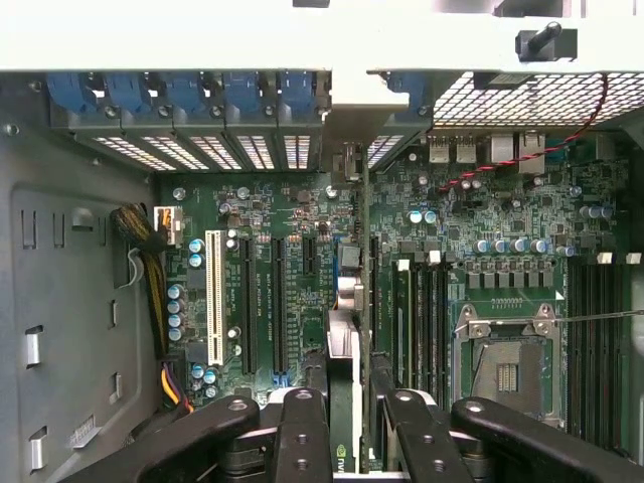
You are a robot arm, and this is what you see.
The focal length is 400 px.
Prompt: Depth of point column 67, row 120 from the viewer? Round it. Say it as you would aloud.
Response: fifteen centimetres

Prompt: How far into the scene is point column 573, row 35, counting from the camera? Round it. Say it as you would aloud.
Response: twelve centimetres

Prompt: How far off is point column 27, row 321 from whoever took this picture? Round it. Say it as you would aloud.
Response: fourteen centimetres

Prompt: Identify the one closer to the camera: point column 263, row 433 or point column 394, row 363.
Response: point column 263, row 433

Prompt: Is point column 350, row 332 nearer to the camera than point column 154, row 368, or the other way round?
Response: point column 350, row 332

